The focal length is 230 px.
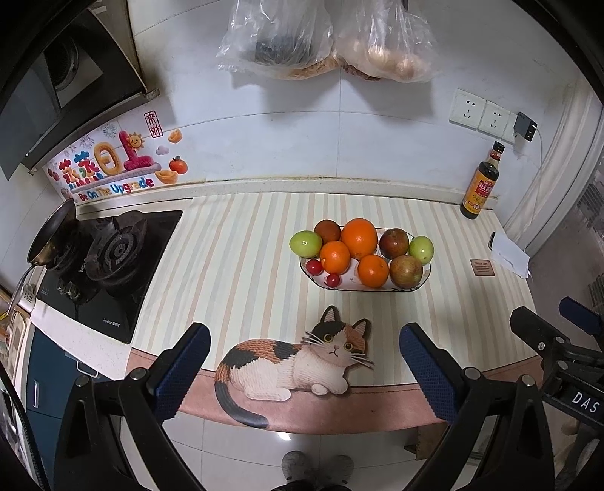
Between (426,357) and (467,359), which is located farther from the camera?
(467,359)

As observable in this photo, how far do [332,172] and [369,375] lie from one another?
1.597 feet

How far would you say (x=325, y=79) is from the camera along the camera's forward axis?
1.232 ft

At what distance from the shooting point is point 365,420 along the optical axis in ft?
1.00

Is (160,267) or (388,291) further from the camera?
(160,267)

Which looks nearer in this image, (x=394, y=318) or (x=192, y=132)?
(x=394, y=318)

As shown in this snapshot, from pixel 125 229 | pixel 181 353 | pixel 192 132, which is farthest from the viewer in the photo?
pixel 125 229

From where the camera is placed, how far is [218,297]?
45.4cm

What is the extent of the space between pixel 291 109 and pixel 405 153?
298 millimetres

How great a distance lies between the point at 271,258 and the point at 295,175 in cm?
24.6

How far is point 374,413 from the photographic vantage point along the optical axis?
312 millimetres

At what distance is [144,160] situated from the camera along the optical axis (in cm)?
54.0

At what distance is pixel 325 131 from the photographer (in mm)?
484

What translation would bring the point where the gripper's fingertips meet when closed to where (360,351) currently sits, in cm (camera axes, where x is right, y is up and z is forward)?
(10.1, -13.5, 24.9)

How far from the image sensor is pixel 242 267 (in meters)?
0.49

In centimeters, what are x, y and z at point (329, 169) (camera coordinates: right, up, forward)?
(6.8, 22.8, 57.5)

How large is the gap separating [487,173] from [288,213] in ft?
1.80

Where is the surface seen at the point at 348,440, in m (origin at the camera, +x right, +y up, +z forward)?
(0.214, -0.882, 0.838)

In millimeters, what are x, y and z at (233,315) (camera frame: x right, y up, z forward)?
(-138, -116, 430)

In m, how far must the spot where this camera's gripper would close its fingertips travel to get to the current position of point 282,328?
0.30

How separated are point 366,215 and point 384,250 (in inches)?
5.51

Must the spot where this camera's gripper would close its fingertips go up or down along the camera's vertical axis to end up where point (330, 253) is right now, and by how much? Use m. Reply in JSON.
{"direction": "up", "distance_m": 0.039}

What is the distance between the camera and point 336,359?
37.4 cm

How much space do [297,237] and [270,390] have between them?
28.4 centimetres

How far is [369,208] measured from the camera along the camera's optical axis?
585 millimetres

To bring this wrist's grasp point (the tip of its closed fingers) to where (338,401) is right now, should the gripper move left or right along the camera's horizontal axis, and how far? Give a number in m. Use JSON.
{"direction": "right", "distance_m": 0.059}

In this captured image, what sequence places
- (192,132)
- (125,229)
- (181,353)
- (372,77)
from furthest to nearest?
(125,229) → (192,132) → (372,77) → (181,353)
